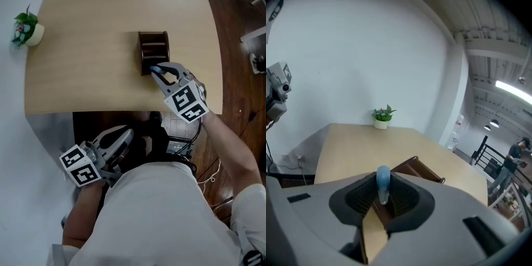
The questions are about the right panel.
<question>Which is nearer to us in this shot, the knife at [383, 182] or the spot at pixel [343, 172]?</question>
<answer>knife at [383, 182]</answer>
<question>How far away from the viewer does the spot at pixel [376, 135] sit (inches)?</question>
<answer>21.7</answer>
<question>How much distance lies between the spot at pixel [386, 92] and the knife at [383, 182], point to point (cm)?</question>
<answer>75.3</answer>
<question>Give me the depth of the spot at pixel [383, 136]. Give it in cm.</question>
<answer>57.4</answer>
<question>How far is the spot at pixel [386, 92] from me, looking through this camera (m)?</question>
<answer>0.683</answer>
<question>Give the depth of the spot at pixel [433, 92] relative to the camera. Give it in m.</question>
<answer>1.086</answer>
